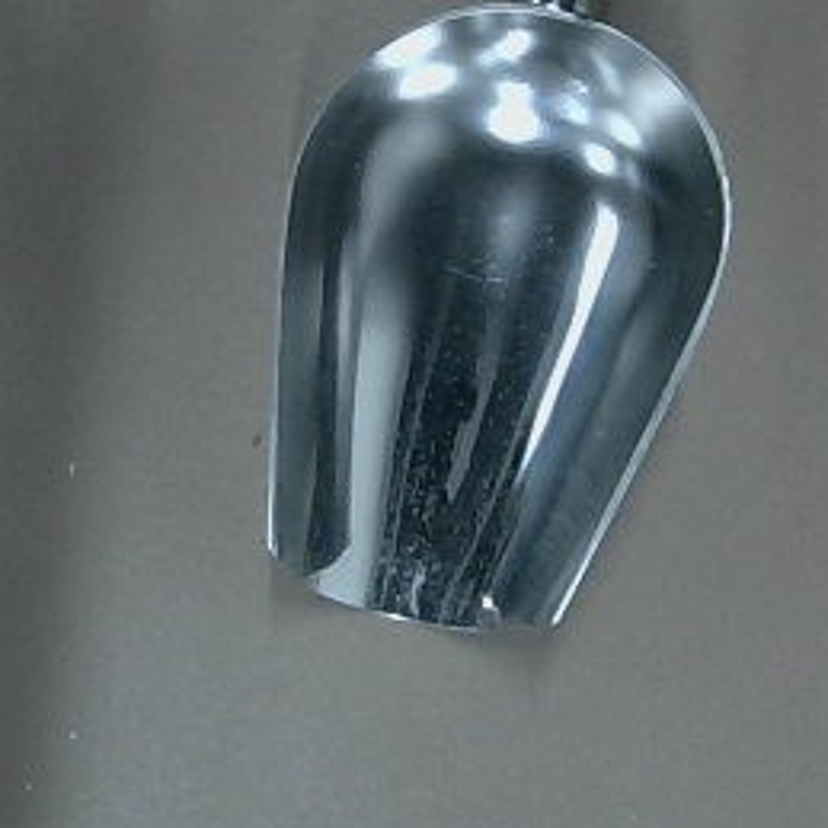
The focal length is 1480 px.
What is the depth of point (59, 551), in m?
0.358
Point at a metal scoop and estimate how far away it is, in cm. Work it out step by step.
Pixel: (506, 244)
Endpoints: (366, 65), (711, 134)
Size in the image = √((711 − 366)² + (134 − 65)²) = 352 px
True size ≈ 7.6 cm
Depth = focal length × true size ÷ size in the image = 1480 × 7.6 ÷ 352 = 32.0 cm
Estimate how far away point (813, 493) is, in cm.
36.1
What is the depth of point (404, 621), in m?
0.359
